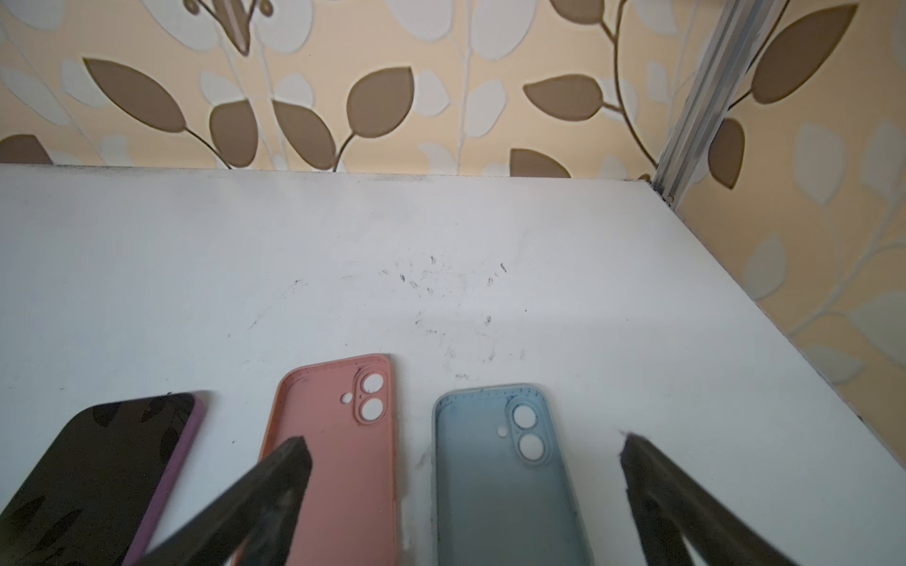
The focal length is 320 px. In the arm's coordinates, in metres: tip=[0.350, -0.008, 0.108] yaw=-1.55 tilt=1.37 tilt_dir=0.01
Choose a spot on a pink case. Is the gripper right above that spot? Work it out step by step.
Pink case: pixel (339, 466)
Where the gripper would land: (458, 555)
Offset right in the image ≈ -0.068 m
Offset up in the image ≈ 0.036 m
Image right, in the arm's axes = (cos(yaw), sin(yaw)) = (cos(-1.55), sin(-1.55)) = (0.021, -1.000)
Image up, in the arm's axes = (-sin(yaw), cos(yaw)) = (1.000, 0.021)
Move = offset right × image right + offset up × image up = -0.068 × (0.021, -1.000) + 0.036 × (1.000, 0.021) = (0.035, 0.069) m
New position = tip + move = (0.350, -0.008) + (0.035, 0.069) = (0.385, 0.061) m
Distance to move = √(0.035² + 0.069²) = 0.077 m
Lined up (within 0.02 m)? 0.077 ≥ 0.02, so no
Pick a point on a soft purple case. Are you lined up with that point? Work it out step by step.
Soft purple case: pixel (174, 466)
Where the gripper would land: (458, 555)
Offset right in the image ≈ -0.160 m
Offset up in the image ≈ 0.034 m
Image right, in the arm's axes = (cos(yaw), sin(yaw)) = (cos(-1.55), sin(-1.55)) = (0.021, -1.000)
Image up, in the arm's axes = (-sin(yaw), cos(yaw)) = (1.000, 0.021)
Move = offset right × image right + offset up × image up = -0.160 × (0.021, -1.000) + 0.034 × (1.000, 0.021) = (0.031, 0.161) m
New position = tip + move = (0.350, -0.008) + (0.031, 0.161) = (0.381, 0.153) m
Distance to move = √(0.031² + 0.161²) = 0.164 m
Lined up (within 0.02 m)? 0.164 ≥ 0.02, so no
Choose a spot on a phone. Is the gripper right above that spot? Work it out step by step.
Phone: pixel (98, 466)
Where the gripper would land: (458, 555)
Offset right in the image ≈ -0.200 m
Offset up in the image ≈ 0.034 m
Image right, in the arm's axes = (cos(yaw), sin(yaw)) = (cos(-1.55), sin(-1.55)) = (0.021, -1.000)
Image up, in the arm's axes = (-sin(yaw), cos(yaw)) = (1.000, 0.021)
Move = offset right × image right + offset up × image up = -0.200 × (0.021, -1.000) + 0.034 × (1.000, 0.021) = (0.030, 0.201) m
New position = tip + move = (0.350, -0.008) + (0.030, 0.201) = (0.380, 0.193) m
Distance to move = √(0.030² + 0.201²) = 0.203 m
Lined up (within 0.02 m)? 0.203 ≥ 0.02, so no
